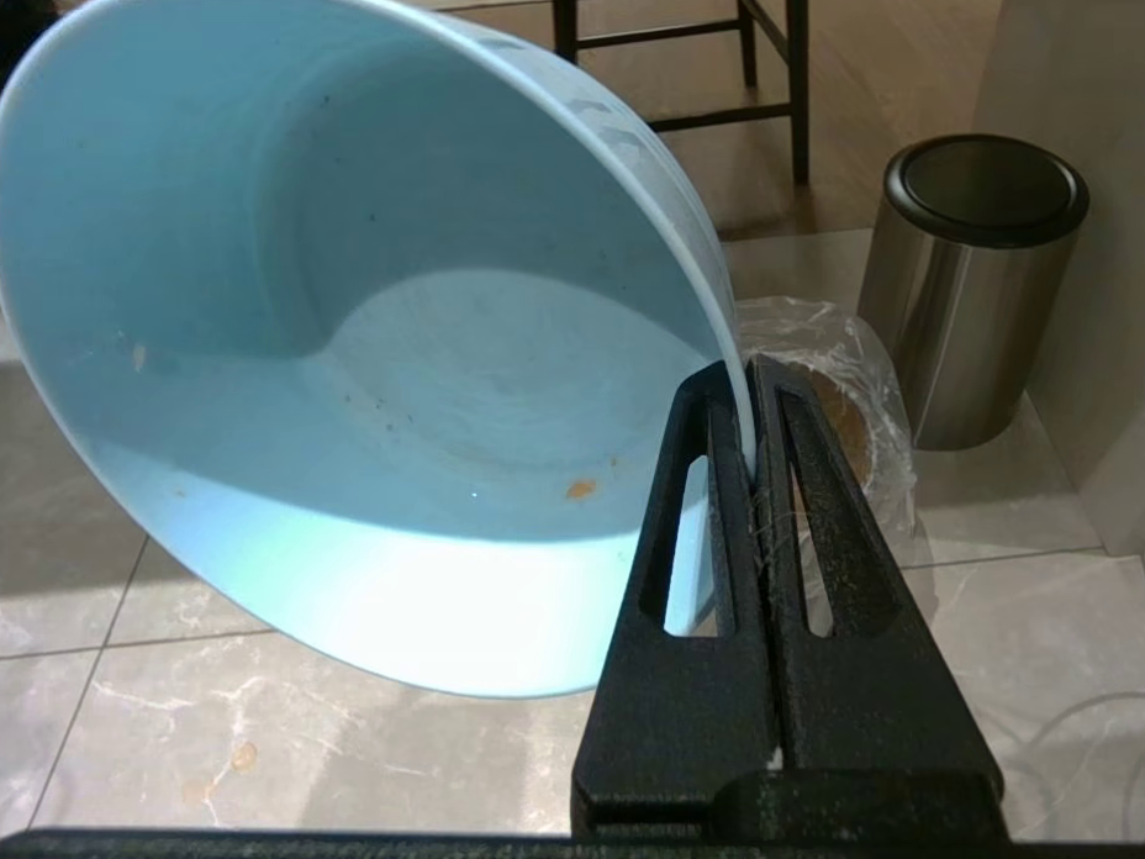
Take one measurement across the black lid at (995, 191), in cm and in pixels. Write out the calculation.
True size: about 19.8 cm
Endpoints: (886, 191), (1086, 191)
Size in pixels = 1086 - 886 = 200 px
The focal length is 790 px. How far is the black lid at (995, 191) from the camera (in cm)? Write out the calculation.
Distance = focal length * true size / size in pixels = 790 * 19.8 / 200 = 78.2 cm
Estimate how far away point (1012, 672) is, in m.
0.79
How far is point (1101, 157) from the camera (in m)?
0.80
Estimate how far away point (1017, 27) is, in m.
0.94
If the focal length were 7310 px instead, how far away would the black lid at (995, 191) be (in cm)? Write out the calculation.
Distance = focal length * true size / size in pixels = 7310 * 19.8 / 200 = 723.7 cm
